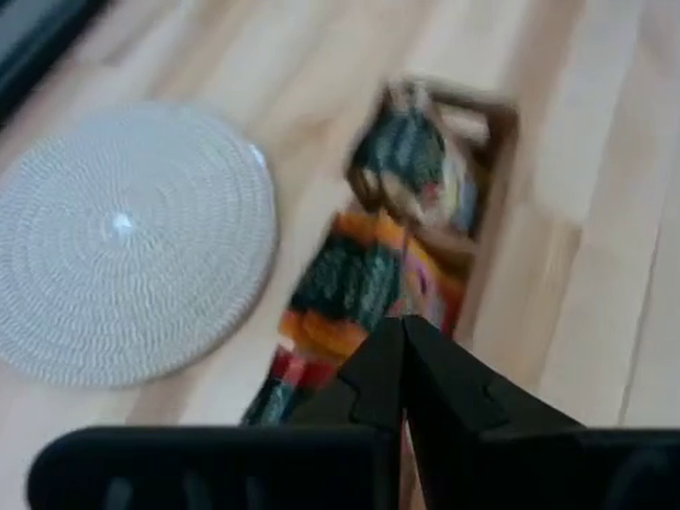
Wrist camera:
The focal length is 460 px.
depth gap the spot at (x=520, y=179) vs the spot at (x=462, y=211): 4.7 centimeters
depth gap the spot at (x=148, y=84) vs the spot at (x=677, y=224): 7.3 centimeters
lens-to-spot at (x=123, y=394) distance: 26.2 centimeters
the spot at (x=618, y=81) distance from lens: 32.3 centimeters
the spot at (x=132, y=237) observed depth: 29.1 centimeters
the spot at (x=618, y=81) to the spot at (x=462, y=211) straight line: 18.5 centimeters
